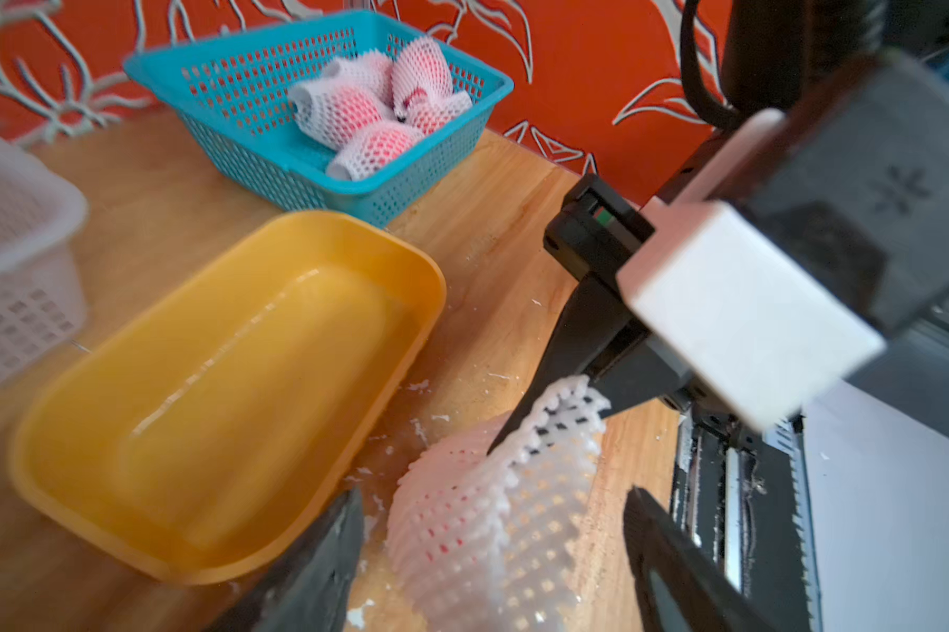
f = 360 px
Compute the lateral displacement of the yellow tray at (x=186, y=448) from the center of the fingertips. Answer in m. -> Left by 0.211 m
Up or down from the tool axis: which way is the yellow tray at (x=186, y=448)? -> Down
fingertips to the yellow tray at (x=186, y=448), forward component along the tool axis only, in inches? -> 4.5 in
